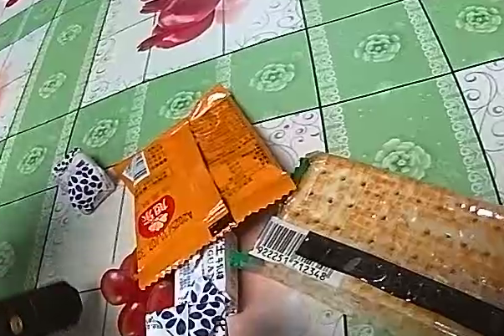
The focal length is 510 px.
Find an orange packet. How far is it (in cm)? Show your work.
Location: (209, 175)
Edge pixels: (134, 217), (258, 135)
Size in pixels = √((258 − 134)² + (217 − 135)²) = 149 px
Actual size ≈ 6.0 cm
Depth = focal length × actual size ÷ size in pixels = 510 × 6.0 ÷ 149 = 20.5 cm
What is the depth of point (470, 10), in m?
0.20
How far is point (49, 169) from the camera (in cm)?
28.7
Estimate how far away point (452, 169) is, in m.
0.17
